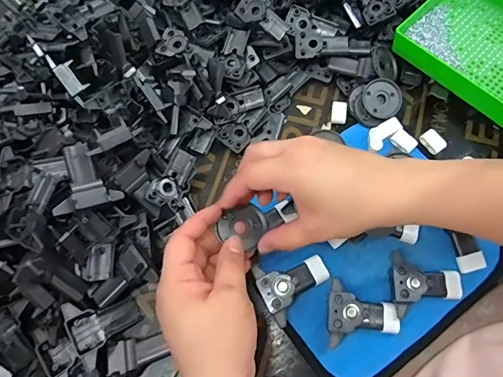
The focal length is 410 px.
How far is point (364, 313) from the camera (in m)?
0.351
